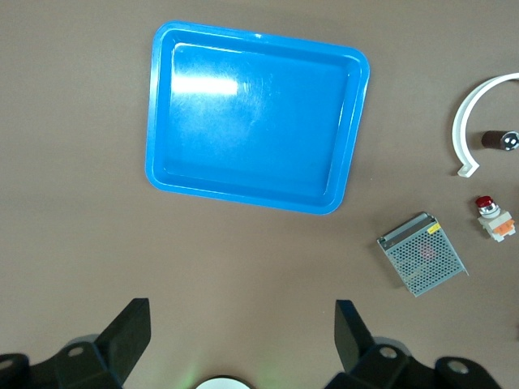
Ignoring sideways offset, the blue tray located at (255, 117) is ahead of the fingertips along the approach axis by 0.37 metres.
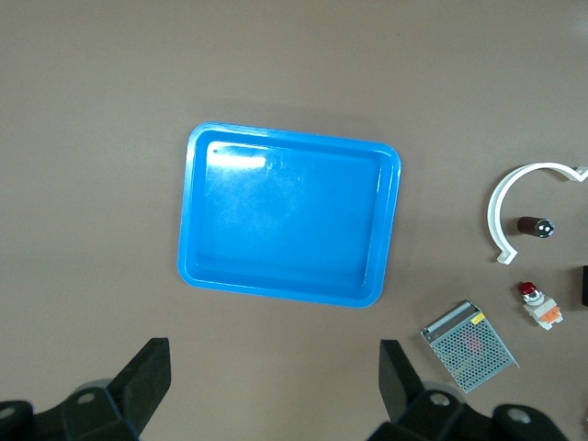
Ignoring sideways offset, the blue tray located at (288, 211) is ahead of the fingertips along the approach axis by 0.43 metres.
